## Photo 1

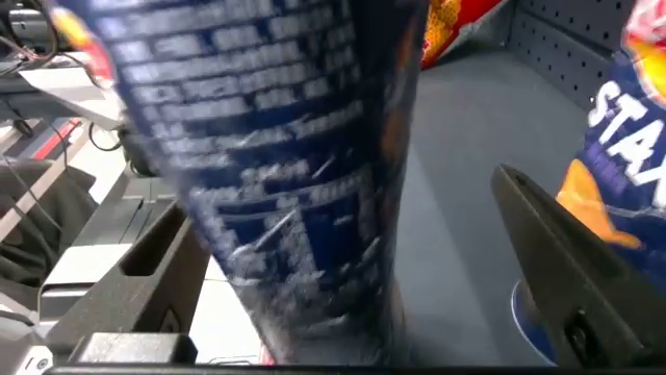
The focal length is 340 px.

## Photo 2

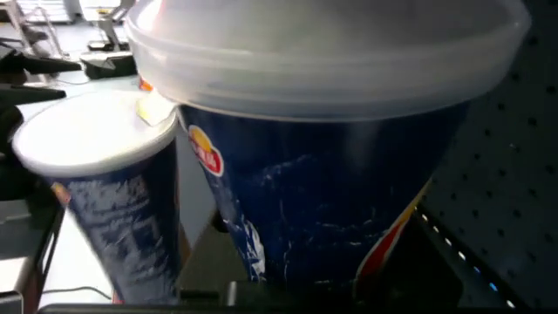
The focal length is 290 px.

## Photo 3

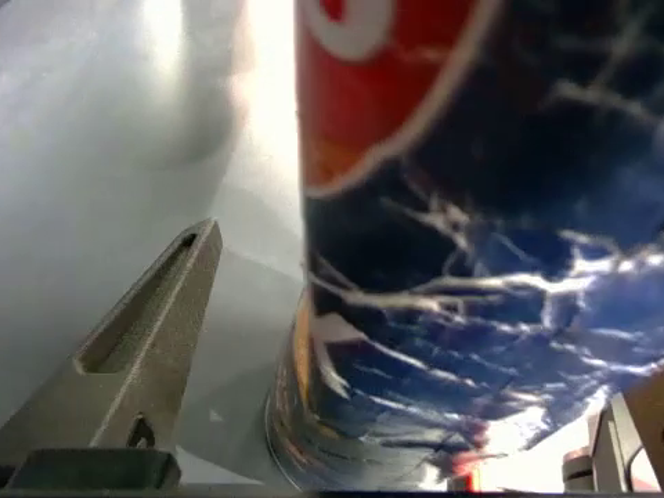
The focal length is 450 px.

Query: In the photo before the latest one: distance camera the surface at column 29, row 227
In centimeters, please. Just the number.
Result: 43.8
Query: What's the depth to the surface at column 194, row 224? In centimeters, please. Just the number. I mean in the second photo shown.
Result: 35.1
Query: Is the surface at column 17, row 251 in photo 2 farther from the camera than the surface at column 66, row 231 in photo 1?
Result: No
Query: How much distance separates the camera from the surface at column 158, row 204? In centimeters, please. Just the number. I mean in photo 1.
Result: 45.2
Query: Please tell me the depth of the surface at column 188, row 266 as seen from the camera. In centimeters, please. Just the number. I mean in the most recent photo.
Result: 10.2
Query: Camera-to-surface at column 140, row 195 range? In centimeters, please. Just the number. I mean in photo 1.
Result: 46.4
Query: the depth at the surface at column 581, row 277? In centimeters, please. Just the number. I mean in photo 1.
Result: 7.9
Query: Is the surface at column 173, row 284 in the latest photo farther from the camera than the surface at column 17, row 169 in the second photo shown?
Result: No
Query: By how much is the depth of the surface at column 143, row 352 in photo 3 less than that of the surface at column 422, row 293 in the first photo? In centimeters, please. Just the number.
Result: 14.0
